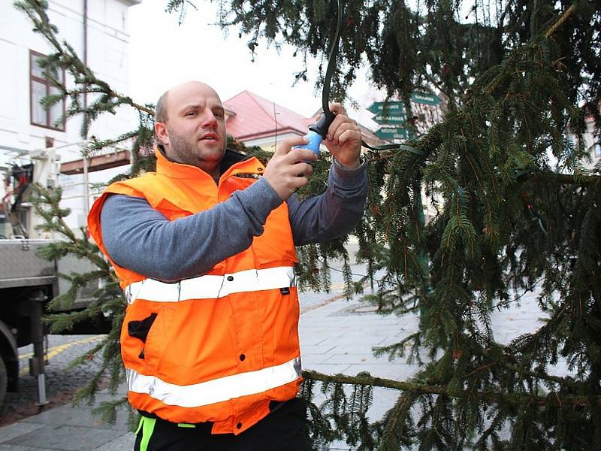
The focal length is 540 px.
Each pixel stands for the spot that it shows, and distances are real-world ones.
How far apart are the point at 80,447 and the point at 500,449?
325 cm

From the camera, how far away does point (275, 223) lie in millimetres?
1747

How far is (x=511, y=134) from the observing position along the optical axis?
1940mm

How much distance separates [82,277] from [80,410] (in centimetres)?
252

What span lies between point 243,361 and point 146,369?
0.90 feet

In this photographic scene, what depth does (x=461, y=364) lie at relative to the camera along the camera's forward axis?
219 centimetres

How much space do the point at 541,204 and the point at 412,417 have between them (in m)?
1.09

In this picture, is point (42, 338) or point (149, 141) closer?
point (149, 141)

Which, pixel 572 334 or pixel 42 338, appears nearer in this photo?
pixel 572 334

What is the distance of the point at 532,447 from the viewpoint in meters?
2.17

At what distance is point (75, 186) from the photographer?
675cm

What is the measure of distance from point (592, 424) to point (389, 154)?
4.39ft

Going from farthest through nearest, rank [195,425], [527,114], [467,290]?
[467,290] → [527,114] → [195,425]

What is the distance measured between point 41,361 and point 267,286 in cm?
461

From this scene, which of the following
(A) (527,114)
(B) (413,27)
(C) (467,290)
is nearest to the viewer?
(A) (527,114)

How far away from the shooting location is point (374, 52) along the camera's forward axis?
3.06 meters

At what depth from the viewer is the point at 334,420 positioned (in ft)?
8.46

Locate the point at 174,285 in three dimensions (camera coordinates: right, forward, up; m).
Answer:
(-0.35, 1.52, -0.17)

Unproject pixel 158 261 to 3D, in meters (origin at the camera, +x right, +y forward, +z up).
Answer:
(-0.35, 1.35, -0.09)

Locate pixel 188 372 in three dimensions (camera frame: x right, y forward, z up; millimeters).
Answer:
(-303, 1477, -399)

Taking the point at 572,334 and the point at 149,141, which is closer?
the point at 572,334

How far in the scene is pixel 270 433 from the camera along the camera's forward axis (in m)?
1.61

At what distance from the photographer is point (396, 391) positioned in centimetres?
452
